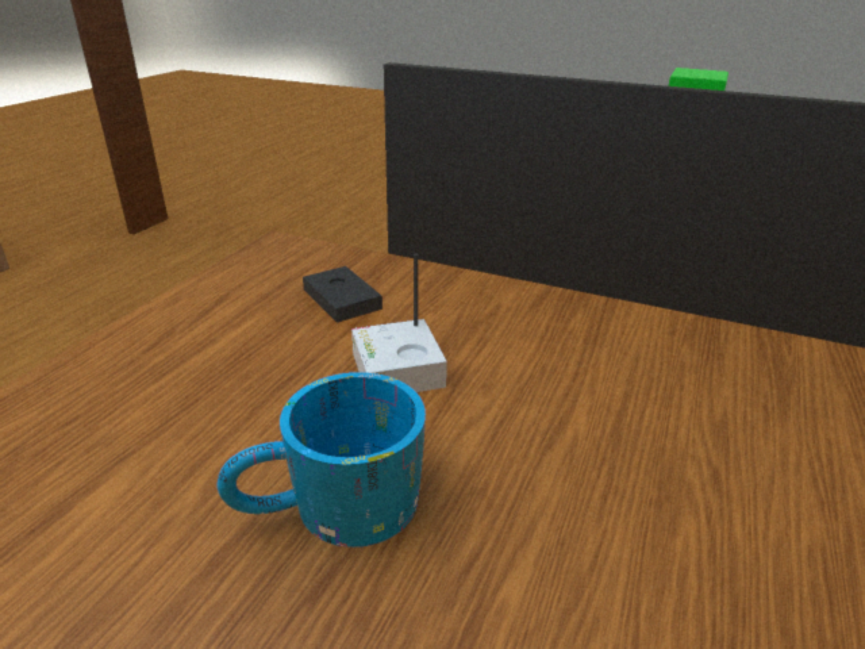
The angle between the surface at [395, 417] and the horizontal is 87°.
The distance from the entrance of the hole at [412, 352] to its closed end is 0.5 cm.
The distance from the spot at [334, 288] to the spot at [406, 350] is 13.2 cm.
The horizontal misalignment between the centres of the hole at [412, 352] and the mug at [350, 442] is 13.0 cm.
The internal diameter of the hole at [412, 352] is 2.4 cm.
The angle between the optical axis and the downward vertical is 59°.
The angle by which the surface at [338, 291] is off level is 3°.
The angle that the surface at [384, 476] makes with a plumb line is 2°.
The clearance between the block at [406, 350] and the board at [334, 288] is 5.3 cm.
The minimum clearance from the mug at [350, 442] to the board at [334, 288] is 17.6 cm.
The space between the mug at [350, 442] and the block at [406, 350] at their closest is 6.0 cm.
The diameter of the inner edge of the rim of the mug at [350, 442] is 7.0 cm.
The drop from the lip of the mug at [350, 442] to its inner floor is 6.3 cm.
